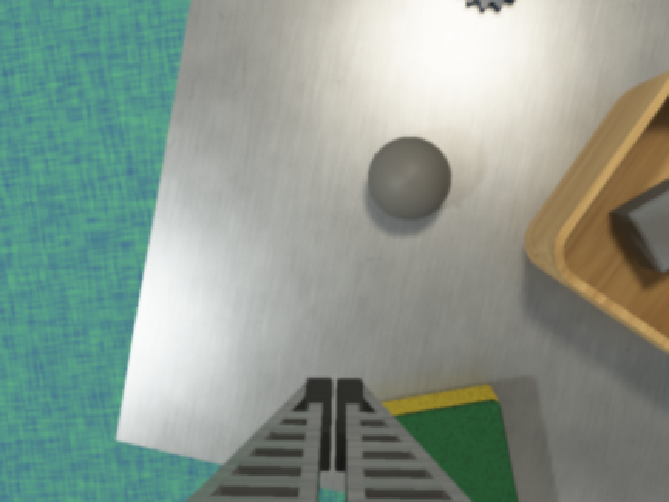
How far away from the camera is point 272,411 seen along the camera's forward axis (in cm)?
34.8

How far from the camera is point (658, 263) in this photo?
0.949ft

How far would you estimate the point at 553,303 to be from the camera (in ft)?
1.08

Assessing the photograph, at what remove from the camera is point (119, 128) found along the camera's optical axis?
34.6 centimetres

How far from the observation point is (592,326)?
0.33m

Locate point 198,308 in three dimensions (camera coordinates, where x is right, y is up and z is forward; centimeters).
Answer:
(-7.1, -3.0, 34.8)

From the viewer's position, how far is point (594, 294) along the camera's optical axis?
0.859 ft

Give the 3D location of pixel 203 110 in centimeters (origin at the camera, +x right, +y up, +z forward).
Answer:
(-6.7, 7.2, 33.9)

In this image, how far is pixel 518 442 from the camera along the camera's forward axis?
336 millimetres

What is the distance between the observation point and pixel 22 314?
14.16 inches
